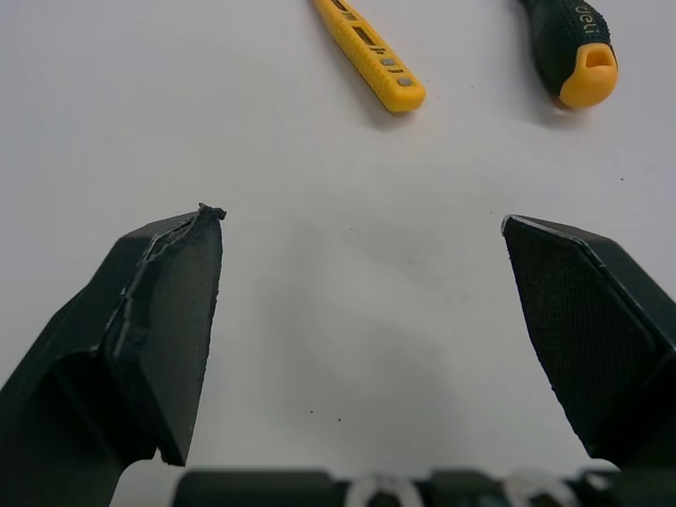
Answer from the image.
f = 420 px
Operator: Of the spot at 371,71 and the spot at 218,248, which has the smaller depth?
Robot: the spot at 218,248
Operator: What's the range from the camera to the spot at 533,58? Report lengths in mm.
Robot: 189 mm
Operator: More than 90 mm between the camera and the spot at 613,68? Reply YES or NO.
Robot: YES
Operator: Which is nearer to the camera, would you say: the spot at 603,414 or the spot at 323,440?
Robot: the spot at 603,414
